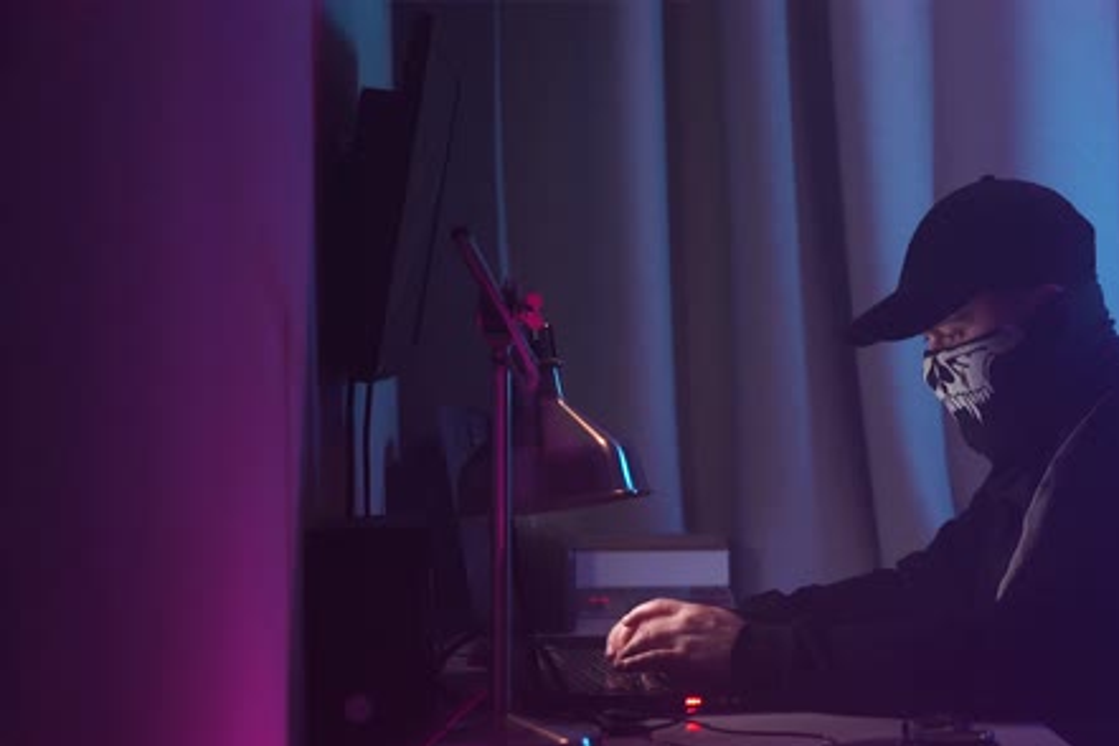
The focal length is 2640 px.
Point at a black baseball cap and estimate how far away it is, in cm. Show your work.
Position in the image: (980, 255)
Edges: (848, 331), (1079, 211)
Apparent span = √((1079 - 848)² + (331 - 211)²) = 260 px
True span ≈ 28.8 cm
Depth = focal length · true span / apparent span = 2640 · 28.8 / 260 = 292.4 cm
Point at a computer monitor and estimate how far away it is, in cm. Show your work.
Position in the image: (386, 214)
Edges: (353, 379), (427, 16)
Apparent span = √((427 - 353)² + (379 - 16)²) = 370 px
True span ≈ 35.9 cm
Depth = focal length · true span / apparent span = 2640 · 35.9 / 370 = 256.2 cm
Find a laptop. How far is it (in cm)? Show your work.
Position in the image: (602, 686)
Edges: (521, 671), (739, 709)
Apparent span = √((739 - 521)² + (709 - 671)²) = 221 px
True span ≈ 22.4 cm
Depth = focal length · true span / apparent span = 2640 · 22.4 / 221 = 267.6 cm
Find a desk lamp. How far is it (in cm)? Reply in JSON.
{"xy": [531, 488], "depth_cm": 239.3}
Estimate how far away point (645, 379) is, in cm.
390.8
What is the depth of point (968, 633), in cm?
260.7
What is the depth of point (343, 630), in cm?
239.0
